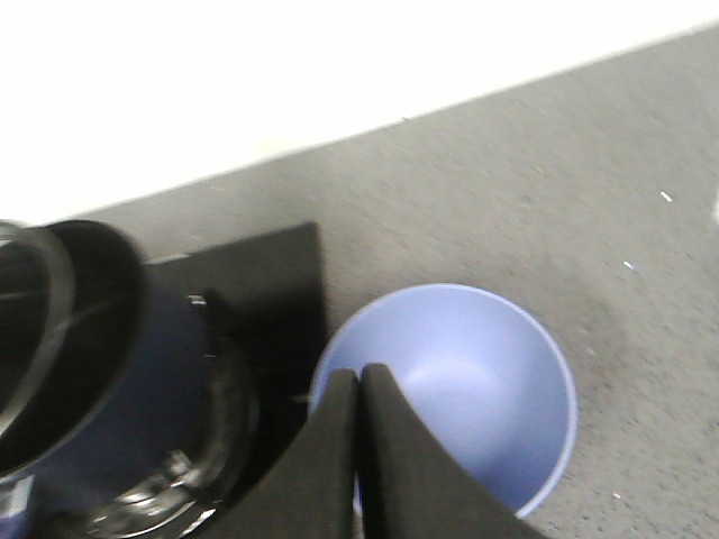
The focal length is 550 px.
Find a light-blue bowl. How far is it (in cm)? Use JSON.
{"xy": [480, 371], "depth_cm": 37.1}
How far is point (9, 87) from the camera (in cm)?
47.6
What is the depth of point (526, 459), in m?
0.315
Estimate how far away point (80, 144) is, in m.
0.531
